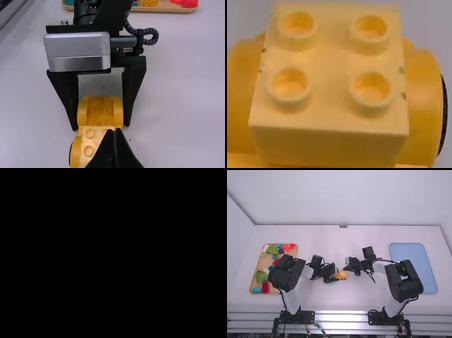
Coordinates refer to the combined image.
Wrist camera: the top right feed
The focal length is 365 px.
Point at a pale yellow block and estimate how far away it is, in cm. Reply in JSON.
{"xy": [328, 144], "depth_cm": 7.7}
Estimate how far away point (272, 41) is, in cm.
8.2
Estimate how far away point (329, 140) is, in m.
0.076
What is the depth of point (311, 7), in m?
0.085
